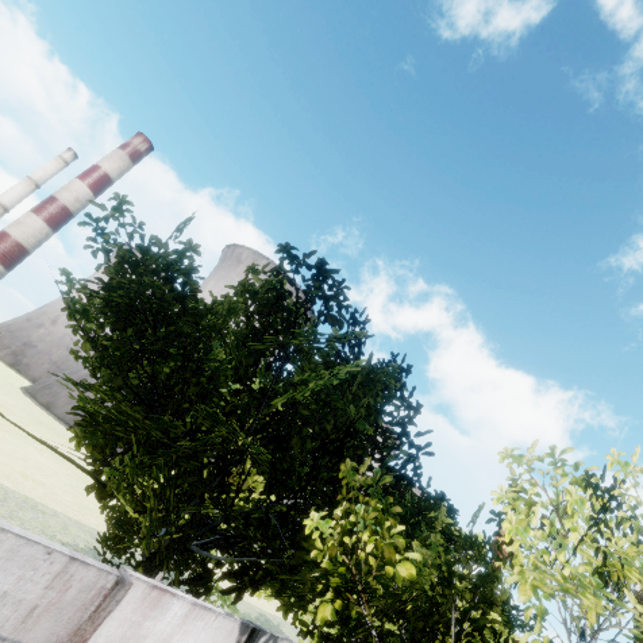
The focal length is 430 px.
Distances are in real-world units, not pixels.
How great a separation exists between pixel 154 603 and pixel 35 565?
1786 millimetres

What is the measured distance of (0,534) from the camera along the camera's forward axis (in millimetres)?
4115

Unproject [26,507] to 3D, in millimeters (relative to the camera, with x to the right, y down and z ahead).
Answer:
(-12856, 8213, 18932)

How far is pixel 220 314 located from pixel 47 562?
508cm

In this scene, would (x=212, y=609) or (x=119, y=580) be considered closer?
(x=119, y=580)

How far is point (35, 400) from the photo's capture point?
214 ft

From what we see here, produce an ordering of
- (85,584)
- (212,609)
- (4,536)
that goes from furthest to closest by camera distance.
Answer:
(212,609) > (85,584) > (4,536)

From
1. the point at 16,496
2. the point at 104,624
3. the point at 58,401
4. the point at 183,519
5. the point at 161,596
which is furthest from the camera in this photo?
the point at 58,401

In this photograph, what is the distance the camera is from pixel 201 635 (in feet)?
19.7

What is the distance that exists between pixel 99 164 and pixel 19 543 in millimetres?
70882

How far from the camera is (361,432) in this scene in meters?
9.99

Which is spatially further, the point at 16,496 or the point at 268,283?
the point at 16,496

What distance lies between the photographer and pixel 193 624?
590cm

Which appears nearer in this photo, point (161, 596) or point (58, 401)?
point (161, 596)

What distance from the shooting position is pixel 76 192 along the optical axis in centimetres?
6251

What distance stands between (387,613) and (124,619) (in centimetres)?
326

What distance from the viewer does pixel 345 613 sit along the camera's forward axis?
4.61 m

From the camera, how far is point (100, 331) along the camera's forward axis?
11.0 m

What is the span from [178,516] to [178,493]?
17.9 inches

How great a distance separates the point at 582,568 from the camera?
4338mm

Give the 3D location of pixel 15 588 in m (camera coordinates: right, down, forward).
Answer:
(-3.04, 2.68, 4.25)

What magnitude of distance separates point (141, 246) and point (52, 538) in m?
15.9

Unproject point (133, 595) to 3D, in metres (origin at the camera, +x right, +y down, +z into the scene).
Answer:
(-2.35, 3.44, 5.24)
